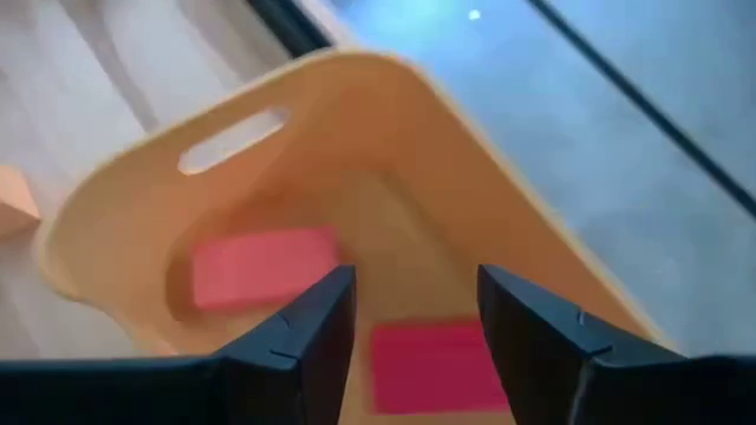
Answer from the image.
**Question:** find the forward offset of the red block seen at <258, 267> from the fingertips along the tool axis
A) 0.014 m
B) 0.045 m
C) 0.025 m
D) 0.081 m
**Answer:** B

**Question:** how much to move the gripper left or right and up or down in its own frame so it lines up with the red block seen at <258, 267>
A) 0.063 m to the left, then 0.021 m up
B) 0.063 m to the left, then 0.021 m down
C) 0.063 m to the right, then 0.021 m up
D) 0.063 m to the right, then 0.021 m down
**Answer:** B

